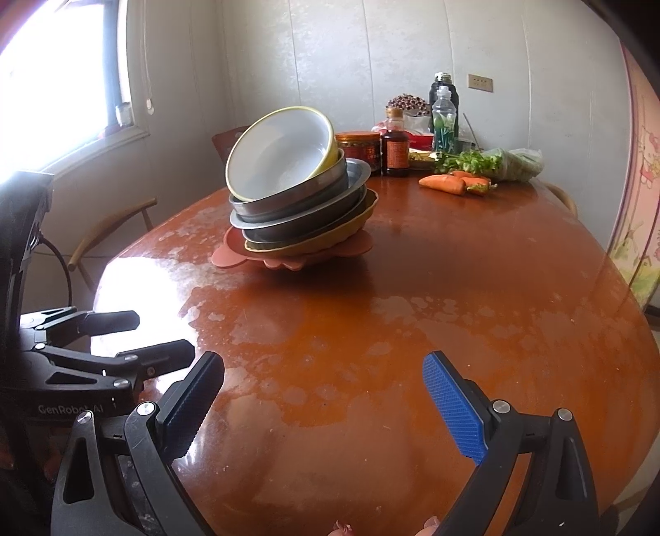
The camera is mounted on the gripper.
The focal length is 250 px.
- From the camera, how far is the surface at (403,468)?
A) 3 centimeters
B) 11 centimeters
C) 6 centimeters
- B
- From the camera, how far is the surface at (472,105)?
A) 51 centimeters
B) 85 centimeters
C) 140 centimeters
D) 31 centimeters
- B
- From the camera, how far is the surface at (187,332)?
A) 5 centimeters
B) 3 centimeters
C) 21 centimeters
D) 11 centimeters
- C
- From the camera, how far is the surface at (260,154)?
A) 11 centimeters
B) 5 centimeters
C) 23 centimeters
D) 49 centimeters
- C
- From the camera, how far is the surface at (263,472)?
A) 18 centimeters
B) 44 centimeters
C) 12 centimeters
D) 28 centimeters
- C
- From the camera, how far is the surface at (525,316)?
A) 186 centimeters
B) 86 centimeters
C) 19 centimeters
D) 40 centimeters
- C
- How far is the surface at (295,142) from where the picture was taken?
A) 23 centimeters
B) 14 centimeters
- A
- How far from the surface at (525,316) is the surface at (263,472)?
A) 36 centimeters
B) 25 centimeters
- B
